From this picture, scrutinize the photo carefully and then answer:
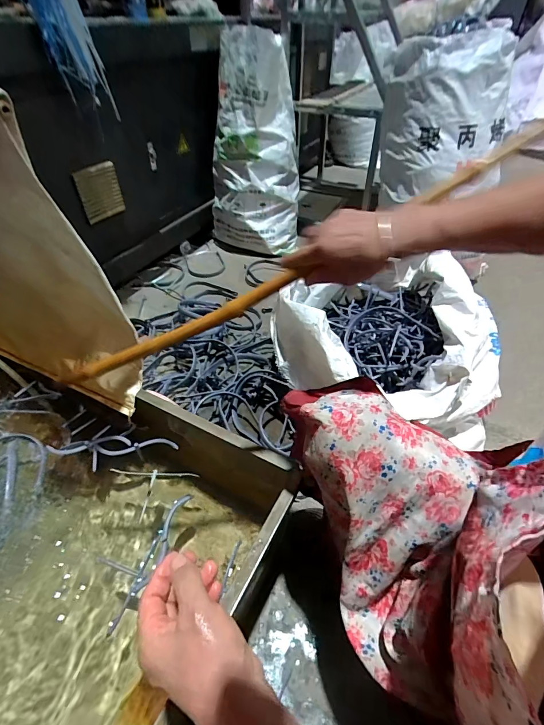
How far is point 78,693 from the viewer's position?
575 millimetres

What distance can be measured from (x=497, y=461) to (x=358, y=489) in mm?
218

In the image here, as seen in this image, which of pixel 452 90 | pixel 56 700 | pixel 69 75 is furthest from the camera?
pixel 452 90

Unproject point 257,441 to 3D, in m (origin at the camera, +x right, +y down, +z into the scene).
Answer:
(-0.039, 0.209, 0.949)

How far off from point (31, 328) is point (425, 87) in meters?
1.301

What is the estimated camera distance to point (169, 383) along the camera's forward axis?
1.045 metres

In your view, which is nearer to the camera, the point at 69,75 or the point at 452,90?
the point at 69,75

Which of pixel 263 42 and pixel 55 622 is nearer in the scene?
pixel 55 622

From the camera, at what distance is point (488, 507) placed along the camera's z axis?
0.283 meters

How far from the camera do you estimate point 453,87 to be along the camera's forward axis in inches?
41.36

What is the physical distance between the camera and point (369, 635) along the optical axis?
465 millimetres

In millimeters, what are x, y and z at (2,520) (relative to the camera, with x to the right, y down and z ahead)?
(-480, 281, 637)

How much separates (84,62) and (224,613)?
124.9 cm

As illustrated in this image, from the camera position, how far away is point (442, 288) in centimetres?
82.1

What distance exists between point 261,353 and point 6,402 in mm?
690

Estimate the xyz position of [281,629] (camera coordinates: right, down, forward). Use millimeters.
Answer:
(18, 502, 672)

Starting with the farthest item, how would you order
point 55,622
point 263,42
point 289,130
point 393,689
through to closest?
point 289,130, point 263,42, point 55,622, point 393,689

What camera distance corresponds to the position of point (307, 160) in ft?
8.215

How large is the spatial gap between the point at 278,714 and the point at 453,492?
290 millimetres

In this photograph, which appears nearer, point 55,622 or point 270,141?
point 55,622

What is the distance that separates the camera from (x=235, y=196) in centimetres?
154.0

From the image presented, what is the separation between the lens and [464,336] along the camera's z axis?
0.771 m

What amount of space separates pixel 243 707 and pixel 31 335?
32.86 inches
